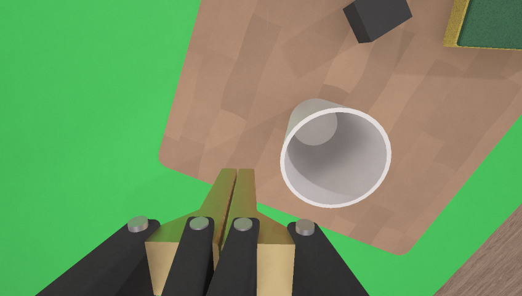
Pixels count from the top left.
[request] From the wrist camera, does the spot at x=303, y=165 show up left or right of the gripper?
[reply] Right.
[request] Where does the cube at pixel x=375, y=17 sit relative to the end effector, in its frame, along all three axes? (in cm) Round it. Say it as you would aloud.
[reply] Right ten centimetres, up eight centimetres, forward fourteen centimetres.
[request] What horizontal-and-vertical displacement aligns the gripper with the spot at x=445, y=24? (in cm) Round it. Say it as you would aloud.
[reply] Right eighteen centimetres, up eight centimetres.
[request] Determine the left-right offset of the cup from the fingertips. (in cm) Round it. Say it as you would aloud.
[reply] Right eight centimetres.
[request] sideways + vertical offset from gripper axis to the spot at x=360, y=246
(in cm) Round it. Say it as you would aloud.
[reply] Right fourteen centimetres, down nineteen centimetres.
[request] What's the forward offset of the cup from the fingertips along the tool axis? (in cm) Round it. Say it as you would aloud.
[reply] Fourteen centimetres.
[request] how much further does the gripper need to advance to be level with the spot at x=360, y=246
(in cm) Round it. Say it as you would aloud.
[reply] Eighteen centimetres.
